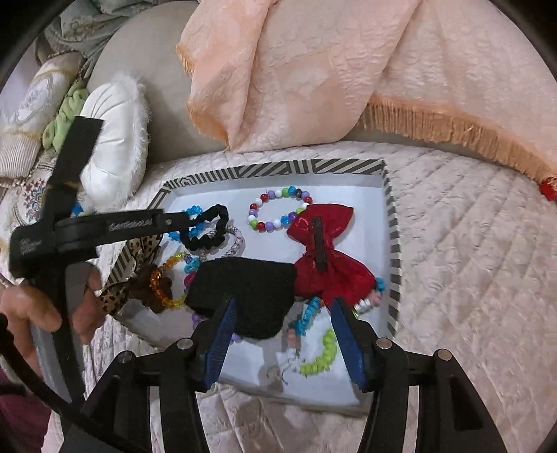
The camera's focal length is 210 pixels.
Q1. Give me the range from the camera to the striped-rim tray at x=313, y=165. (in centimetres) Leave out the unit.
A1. 22.6

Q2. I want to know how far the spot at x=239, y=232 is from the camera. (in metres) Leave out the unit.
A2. 0.229

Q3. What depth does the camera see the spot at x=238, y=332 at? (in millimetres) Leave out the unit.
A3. 153

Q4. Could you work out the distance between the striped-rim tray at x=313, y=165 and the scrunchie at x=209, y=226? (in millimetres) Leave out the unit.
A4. 147

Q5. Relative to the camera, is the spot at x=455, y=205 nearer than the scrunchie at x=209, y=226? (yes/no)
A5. yes

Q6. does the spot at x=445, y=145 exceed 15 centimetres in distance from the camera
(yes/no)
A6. yes

